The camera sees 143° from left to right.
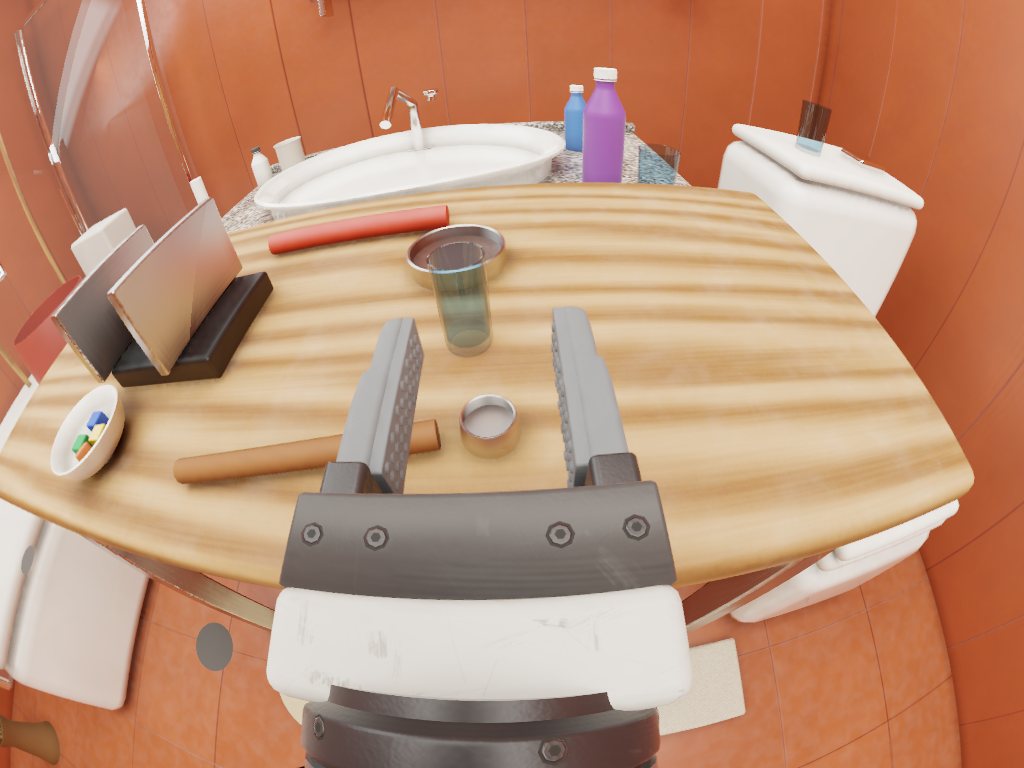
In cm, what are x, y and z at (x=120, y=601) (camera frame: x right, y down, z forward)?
(-114.9, 63.8, 68.9)

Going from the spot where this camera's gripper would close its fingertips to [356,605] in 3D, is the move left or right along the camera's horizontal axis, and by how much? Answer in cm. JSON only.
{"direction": "left", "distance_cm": 1.6}

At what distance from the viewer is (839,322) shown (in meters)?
0.293

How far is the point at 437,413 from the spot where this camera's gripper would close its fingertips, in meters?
0.133

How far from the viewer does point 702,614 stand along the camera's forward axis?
563 mm

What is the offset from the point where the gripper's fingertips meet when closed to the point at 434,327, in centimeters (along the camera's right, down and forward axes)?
(-5.1, -2.6, 17.9)

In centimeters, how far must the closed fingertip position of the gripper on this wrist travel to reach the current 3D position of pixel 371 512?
7.4

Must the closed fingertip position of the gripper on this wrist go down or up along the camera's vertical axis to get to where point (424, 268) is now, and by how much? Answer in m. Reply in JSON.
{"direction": "up", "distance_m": 0.086}

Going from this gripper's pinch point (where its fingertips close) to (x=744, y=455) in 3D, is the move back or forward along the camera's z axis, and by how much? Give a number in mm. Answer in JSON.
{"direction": "forward", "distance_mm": 87}

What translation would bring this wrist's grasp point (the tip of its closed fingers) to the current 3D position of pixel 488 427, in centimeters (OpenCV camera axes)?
(-0.5, 4.1, 10.2)

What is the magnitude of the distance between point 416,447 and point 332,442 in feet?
0.164

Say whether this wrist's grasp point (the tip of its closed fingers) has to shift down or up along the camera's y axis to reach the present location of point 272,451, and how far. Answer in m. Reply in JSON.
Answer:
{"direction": "down", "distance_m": 0.057}

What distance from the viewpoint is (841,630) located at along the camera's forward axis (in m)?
0.694

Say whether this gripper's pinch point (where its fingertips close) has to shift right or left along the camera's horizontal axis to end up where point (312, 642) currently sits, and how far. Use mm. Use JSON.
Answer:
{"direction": "left", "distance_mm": 23}

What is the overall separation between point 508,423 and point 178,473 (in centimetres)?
22.6

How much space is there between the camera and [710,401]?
245 mm

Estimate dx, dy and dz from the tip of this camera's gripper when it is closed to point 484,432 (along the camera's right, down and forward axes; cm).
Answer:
(-0.7, 4.4, 10.0)

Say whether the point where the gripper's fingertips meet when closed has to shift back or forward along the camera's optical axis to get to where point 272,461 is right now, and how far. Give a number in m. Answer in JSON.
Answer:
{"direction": "forward", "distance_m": 0.085}

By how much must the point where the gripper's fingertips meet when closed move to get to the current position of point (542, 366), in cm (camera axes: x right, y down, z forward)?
(2.9, 0.5, 14.5)
